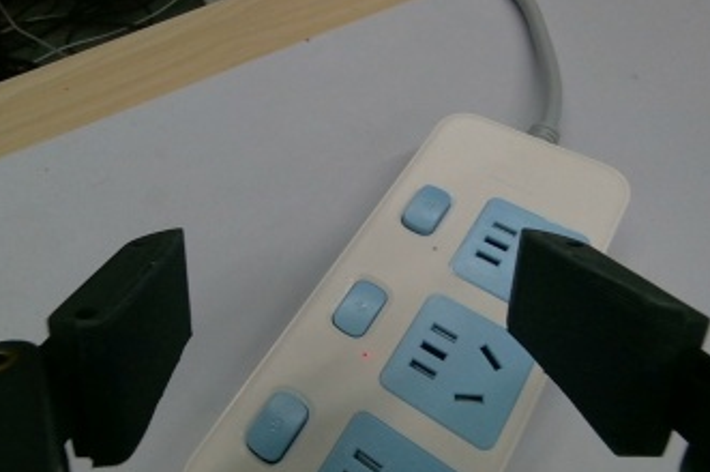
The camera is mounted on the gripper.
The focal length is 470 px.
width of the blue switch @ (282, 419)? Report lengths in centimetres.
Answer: 1.2 cm
